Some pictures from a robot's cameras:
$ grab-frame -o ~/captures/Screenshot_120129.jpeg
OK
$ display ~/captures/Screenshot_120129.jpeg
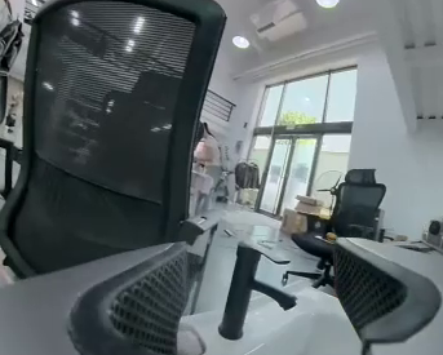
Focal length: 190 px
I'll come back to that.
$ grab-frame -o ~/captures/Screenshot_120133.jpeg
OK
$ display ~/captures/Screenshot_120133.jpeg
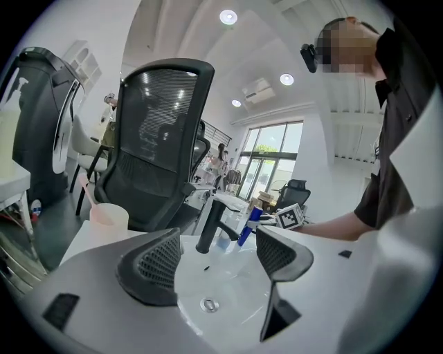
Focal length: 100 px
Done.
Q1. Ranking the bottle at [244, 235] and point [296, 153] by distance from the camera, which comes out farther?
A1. Point [296, 153].

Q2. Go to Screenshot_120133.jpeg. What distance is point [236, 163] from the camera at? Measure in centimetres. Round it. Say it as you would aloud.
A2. Five hundred sixty-two centimetres.

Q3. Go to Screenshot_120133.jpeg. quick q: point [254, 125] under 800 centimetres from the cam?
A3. Yep.

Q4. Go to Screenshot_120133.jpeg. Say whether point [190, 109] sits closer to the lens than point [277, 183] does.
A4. Yep.

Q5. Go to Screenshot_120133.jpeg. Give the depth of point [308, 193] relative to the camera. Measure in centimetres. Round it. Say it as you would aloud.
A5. One hundred eighteen centimetres.

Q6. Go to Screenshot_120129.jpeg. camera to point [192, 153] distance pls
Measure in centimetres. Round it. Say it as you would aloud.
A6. Thirty centimetres.

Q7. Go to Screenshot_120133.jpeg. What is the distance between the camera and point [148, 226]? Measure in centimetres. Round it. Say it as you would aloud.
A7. Twenty-seven centimetres.

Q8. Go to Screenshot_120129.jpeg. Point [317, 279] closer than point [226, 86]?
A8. Yep.

